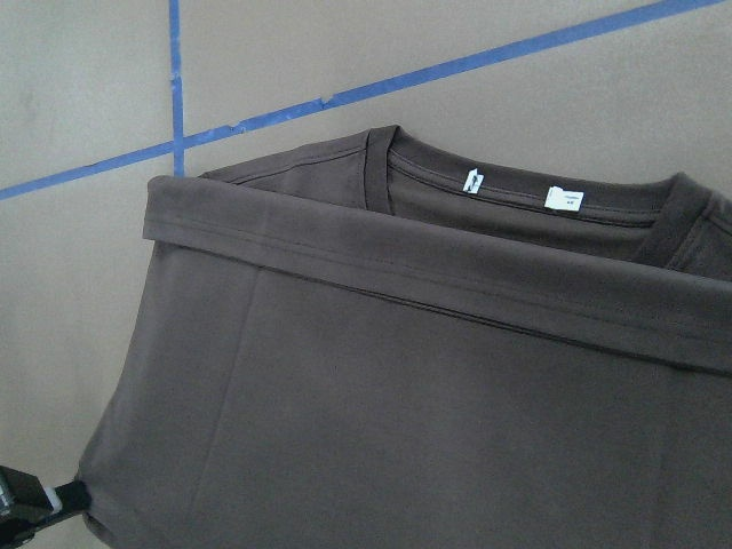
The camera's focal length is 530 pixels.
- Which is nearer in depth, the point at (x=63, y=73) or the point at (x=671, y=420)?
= point at (x=671, y=420)
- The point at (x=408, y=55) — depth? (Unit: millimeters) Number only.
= 354
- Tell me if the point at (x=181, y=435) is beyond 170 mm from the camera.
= Yes.
